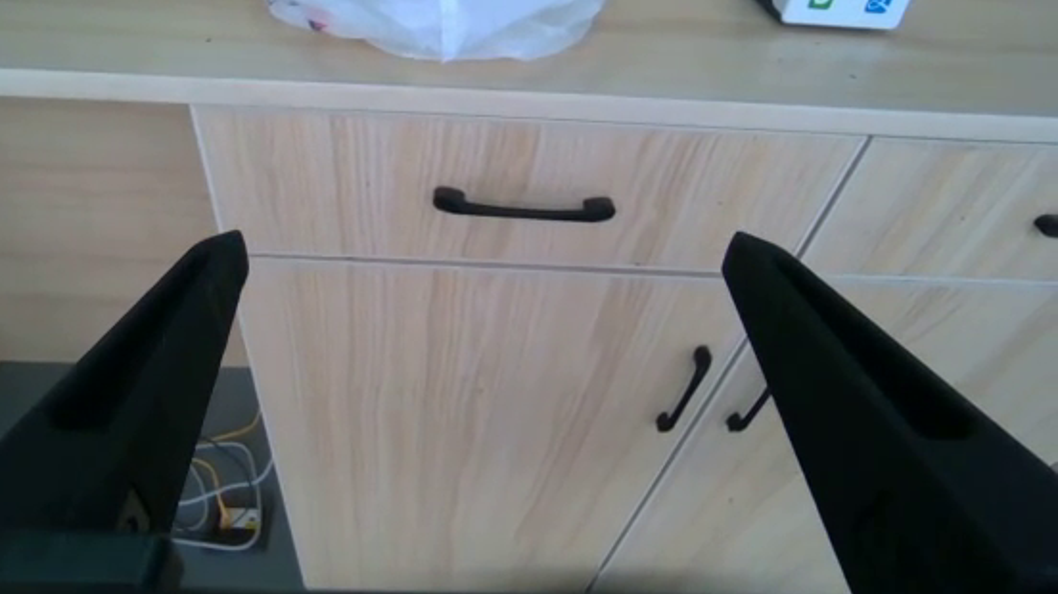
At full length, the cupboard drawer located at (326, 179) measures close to 442mm.
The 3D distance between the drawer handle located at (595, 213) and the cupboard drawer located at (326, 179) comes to 193mm.
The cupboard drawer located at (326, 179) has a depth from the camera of 448mm.
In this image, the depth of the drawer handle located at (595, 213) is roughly 459mm.
